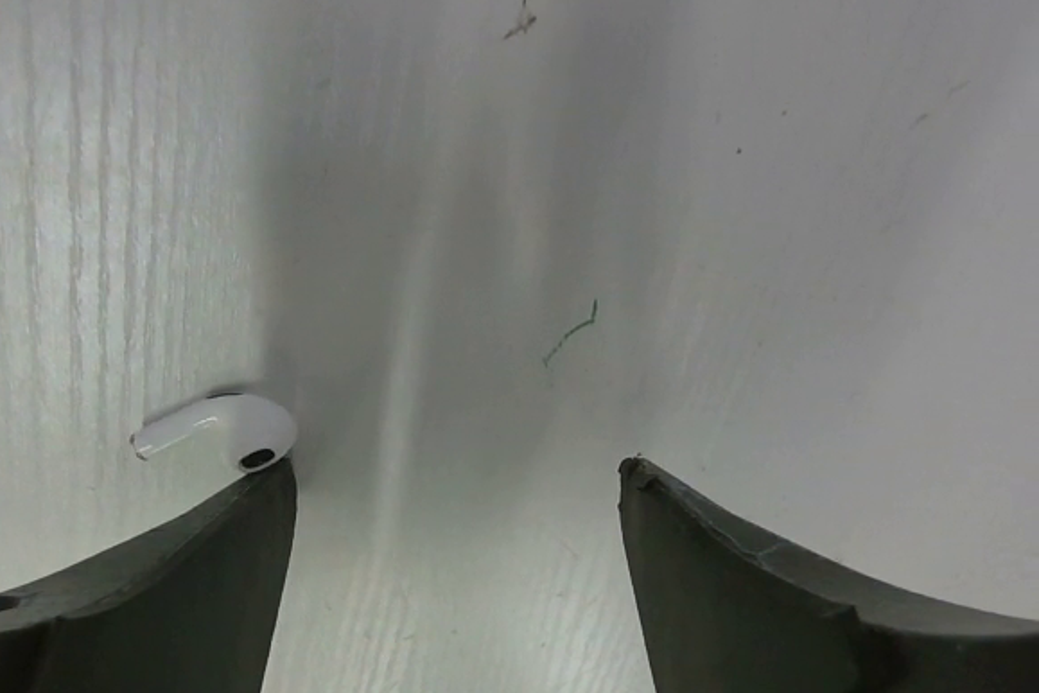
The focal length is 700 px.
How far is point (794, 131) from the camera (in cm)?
13.3
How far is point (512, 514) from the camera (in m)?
0.167
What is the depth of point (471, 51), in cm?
11.9
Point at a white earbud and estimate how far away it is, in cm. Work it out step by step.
Pixel: (259, 428)
Edges: (155, 421), (294, 439)
Size in pixels = √((294 - 155)² + (439 - 421)²) = 140 px
Physical size ≈ 2.8 cm
Depth = focal length × physical size / size in pixels = 700 × 2.8 / 140 = 14.0 cm
